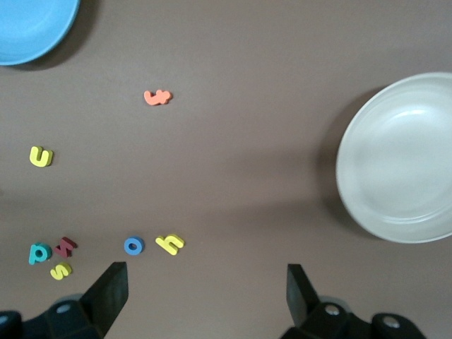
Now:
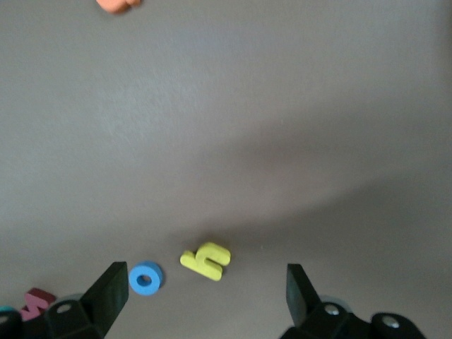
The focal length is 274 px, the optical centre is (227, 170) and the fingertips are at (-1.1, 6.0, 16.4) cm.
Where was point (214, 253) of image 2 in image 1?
[175, 240]
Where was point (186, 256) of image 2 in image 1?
[159, 238]
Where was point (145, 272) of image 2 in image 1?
[134, 242]
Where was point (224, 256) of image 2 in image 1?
[180, 242]
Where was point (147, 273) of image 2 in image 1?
[135, 243]
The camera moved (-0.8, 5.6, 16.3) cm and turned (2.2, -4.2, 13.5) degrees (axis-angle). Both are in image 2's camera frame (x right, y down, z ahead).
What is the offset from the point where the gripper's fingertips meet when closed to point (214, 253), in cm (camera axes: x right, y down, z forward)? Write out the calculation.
In image 1: (175, 240)
Lens distortion: small
Without the rotation = (175, 240) rotated by (-2.2, 4.2, -13.5) degrees = (214, 258)
Parallax in y = 258 - 253 = 5 px, too small to triangulate
Depth ≈ 20.1 cm
Right of the camera = (x - centre x) × depth / focal length = (214 - 227) × 20.1 / 274 = -1.0 cm
Down from the camera = (y - centre y) × depth / focal length = (253 - 170) × 20.1 / 274 = 6.1 cm
From the fingertips = (right, down, depth) - fingertips = (-1.0, 6.1, 20.1) - (-1.1, 6.0, 16.4) = (0.1, 0.1, 3.7) cm
Between the fingers? no
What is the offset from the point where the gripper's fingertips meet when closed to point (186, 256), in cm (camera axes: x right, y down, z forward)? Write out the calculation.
In image 1: (159, 238)
Lens distortion: small
Without the rotation = (159, 238) rotated by (-2.2, 4.2, -13.5) degrees = (198, 260)
Parallax in x = 198 - 186 = 12 px
Pixels from centre = 198 - 227 = -29 px
Depth = (focal length × move right - pixels from centre × move ahead) / parallax = (274 × (-0.8) - (-29) × 16.3) / 12 = (-219.2 - (-472.7)) / 12 = 253.5 / 12 = 21.1 cm
Right of the camera = (x - centre x) × depth / focal length = (186 - 227) × 21.1 / 274 = -3.2 cm
Down from the camera = (y - centre y) × depth / focal length = (256 - 170) × 21.1 / 274 = 6.6 cm
From the fingertips = (right, down, depth) - fingertips = (-3.2, 6.6, 21.1) - (-1.1, 6.0, 16.4) = (-2.1, 0.6, 4.7) cm
Between the fingers? no
